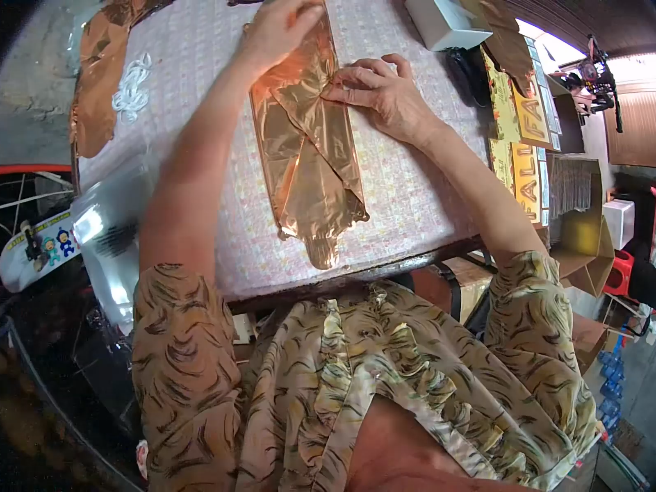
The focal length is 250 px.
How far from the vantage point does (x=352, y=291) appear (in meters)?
0.352

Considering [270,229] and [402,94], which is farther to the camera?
[270,229]

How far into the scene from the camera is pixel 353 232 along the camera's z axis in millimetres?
349

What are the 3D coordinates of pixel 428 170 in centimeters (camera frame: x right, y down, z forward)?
(14.6, -11.1, 33.8)

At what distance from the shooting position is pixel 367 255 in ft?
1.140

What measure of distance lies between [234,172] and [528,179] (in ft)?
1.612

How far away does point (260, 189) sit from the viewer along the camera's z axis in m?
0.327

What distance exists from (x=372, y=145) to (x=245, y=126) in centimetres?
17.9

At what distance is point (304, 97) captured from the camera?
1.020ft

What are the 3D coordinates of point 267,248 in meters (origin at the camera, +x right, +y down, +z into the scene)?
(-0.083, 0.003, 0.342)

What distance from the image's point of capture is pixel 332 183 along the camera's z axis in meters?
0.334

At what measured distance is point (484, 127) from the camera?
322mm

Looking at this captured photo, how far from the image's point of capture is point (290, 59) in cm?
30.1

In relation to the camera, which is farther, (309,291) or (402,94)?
(309,291)

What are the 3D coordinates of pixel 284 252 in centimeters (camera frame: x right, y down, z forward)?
(-5.9, 0.9, 34.4)

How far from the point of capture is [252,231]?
0.336 m

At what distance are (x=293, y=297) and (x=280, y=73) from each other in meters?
0.329

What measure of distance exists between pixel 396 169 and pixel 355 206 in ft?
0.264

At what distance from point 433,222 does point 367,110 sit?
7.47 inches

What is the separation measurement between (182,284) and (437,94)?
0.414m
